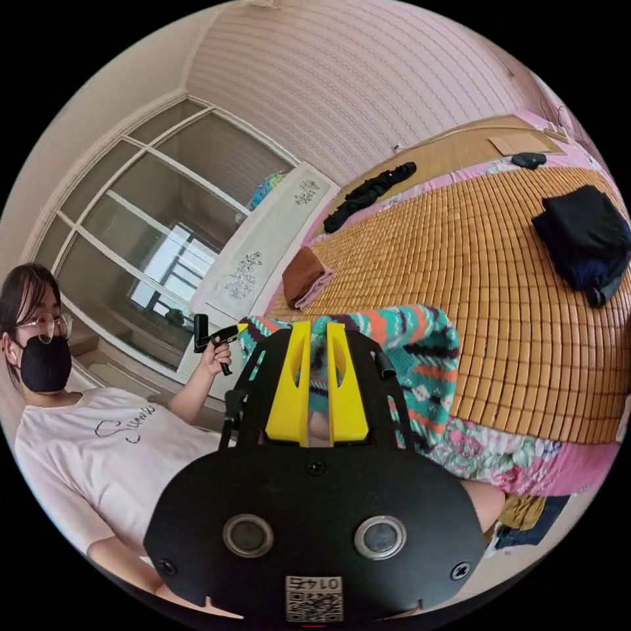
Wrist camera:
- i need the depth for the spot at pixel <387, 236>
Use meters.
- 0.760 m
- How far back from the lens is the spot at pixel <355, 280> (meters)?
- 0.785 m
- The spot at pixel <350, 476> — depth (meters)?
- 0.041 m
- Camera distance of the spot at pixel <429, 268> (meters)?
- 0.510 m
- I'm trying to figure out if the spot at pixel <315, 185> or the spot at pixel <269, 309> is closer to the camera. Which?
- the spot at pixel <269, 309>
